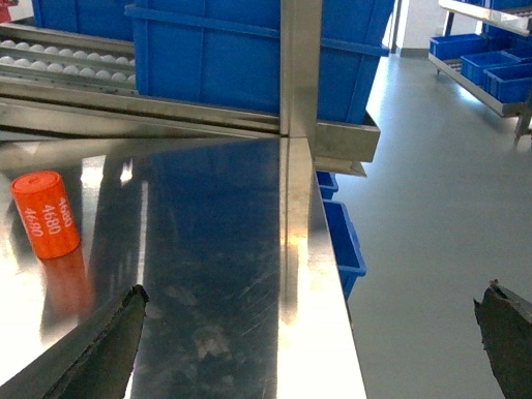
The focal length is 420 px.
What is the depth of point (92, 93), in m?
0.757
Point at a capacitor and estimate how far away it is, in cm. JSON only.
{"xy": [45, 214], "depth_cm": 41.7}
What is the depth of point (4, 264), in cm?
43.2
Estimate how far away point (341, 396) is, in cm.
30.2
